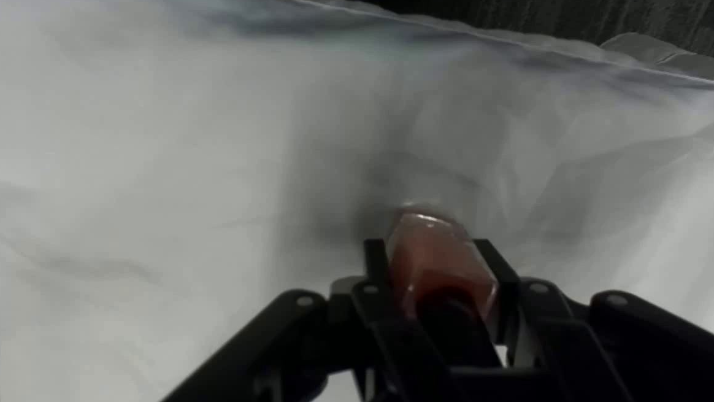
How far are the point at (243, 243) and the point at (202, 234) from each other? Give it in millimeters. 16
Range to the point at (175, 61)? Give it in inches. 5.9
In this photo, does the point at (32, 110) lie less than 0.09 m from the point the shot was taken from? no
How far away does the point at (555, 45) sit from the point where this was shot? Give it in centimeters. 16.3
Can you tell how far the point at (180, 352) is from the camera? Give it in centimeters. 18.7
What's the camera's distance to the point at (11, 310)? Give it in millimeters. 175
